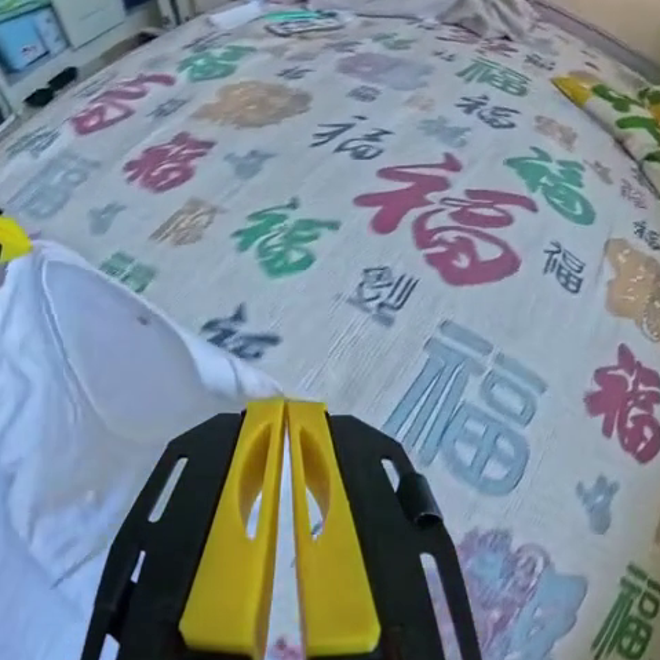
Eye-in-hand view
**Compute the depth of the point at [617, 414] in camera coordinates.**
The depth of the point at [617, 414] is 0.353m.

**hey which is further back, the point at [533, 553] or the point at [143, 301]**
In this photo, of the point at [533, 553] and the point at [143, 301], the more distant one is the point at [143, 301].

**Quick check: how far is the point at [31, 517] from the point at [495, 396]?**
The straight-line distance between the point at [31, 517] and the point at [495, 396] is 0.468m.

